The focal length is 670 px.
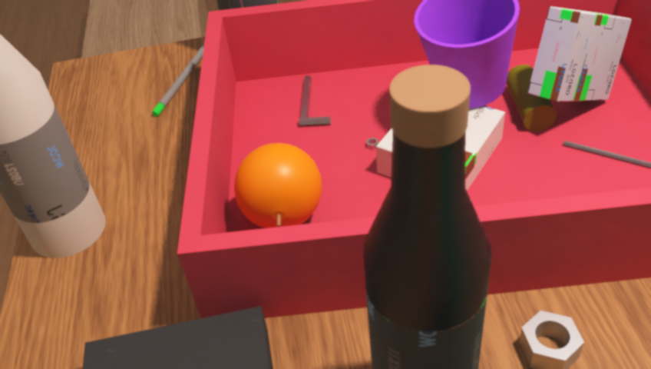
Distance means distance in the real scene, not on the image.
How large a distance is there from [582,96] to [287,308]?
0.304 metres

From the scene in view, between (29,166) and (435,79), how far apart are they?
12.65 inches

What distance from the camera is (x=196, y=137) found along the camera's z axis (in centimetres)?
49.7

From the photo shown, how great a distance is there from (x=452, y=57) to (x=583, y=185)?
144 millimetres

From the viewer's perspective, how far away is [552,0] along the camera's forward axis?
63.3cm

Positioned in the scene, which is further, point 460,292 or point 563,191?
point 563,191

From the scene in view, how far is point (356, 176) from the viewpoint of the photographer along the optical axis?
0.557 m

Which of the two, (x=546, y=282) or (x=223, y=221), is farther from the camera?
(x=223, y=221)

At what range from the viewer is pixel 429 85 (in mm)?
255

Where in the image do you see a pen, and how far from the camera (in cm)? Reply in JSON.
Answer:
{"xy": [178, 82], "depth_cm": 67.5}

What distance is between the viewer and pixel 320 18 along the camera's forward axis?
2.069ft

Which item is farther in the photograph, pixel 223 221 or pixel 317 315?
pixel 223 221

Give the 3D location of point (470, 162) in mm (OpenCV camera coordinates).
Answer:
(111, -17, 516)

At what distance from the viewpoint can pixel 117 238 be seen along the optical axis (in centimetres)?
53.4

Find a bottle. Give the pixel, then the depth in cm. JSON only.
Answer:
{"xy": [427, 234], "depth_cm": 28.3}

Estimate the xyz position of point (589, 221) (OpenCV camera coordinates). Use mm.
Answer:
(163, 23, 418)

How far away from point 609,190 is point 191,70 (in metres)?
0.415

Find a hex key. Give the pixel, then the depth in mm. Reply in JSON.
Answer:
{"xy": [305, 108], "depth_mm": 620}

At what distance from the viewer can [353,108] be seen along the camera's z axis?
624 mm

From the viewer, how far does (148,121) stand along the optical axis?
64.4 centimetres

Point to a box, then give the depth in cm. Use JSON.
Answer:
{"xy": [578, 55], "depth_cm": 53.6}
